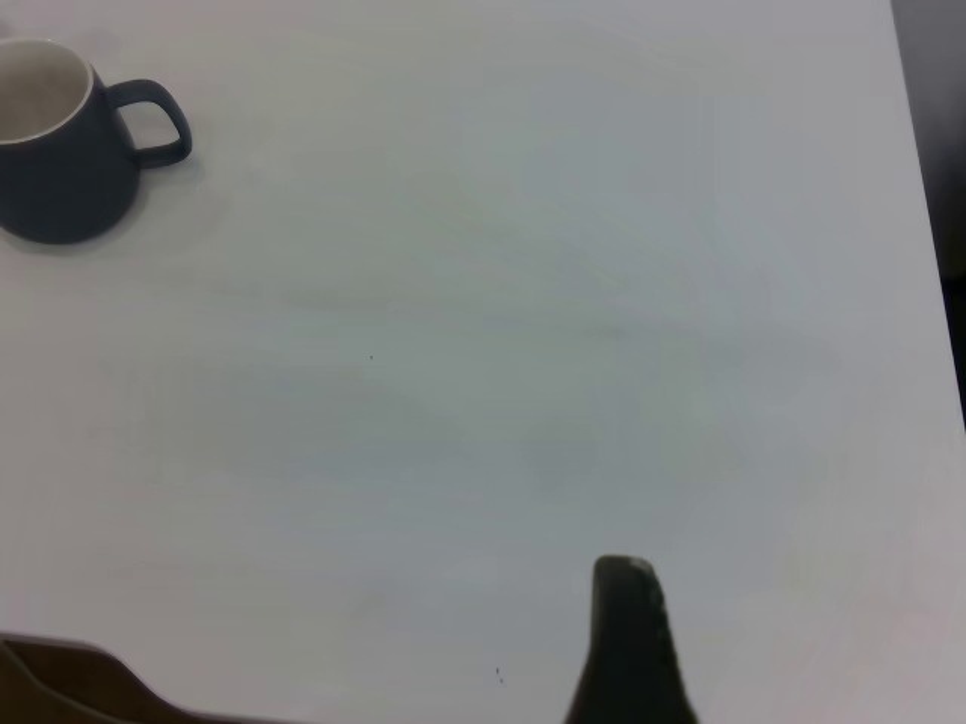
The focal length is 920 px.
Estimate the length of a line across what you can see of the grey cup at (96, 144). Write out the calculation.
Physical size ≈ 10.0 cm
Endpoints: (96, 71), (96, 237)
Size in pixels = 237 - 71 = 166 px
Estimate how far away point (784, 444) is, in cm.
51.3
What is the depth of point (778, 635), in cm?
46.2
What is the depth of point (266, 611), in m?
0.456
